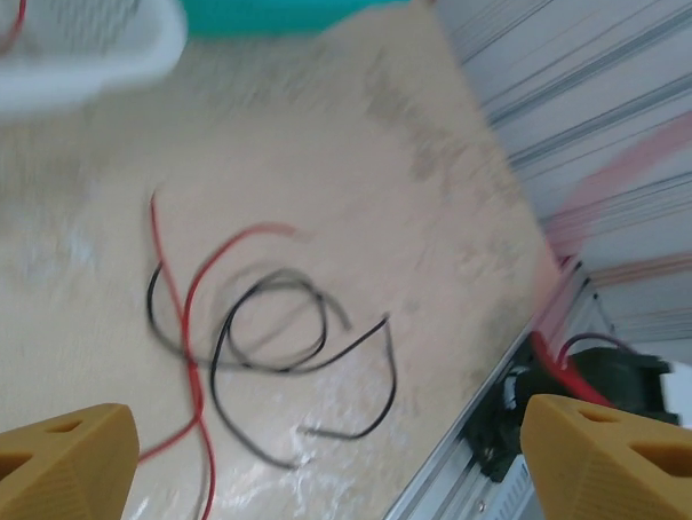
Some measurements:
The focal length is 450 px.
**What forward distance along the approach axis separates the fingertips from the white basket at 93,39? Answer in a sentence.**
Projected onto the approach axis, the distance from the fingertips to the white basket at 93,39 comes to 245 mm.

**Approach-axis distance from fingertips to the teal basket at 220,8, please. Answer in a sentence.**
Ignoring sideways offset, the teal basket at 220,8 is ahead of the fingertips along the approach axis by 299 mm.

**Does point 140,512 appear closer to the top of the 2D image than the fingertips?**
No.

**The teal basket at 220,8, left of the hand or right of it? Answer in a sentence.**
Relative to the gripper, the teal basket at 220,8 is on the left.

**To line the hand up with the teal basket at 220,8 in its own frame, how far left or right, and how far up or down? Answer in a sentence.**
To line the gripper up with the teal basket at 220,8 in its own frame, it should move 77 mm to the left and 91 mm up.

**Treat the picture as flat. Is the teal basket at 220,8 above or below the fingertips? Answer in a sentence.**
The teal basket at 220,8 appears above the fingertips in the picture.

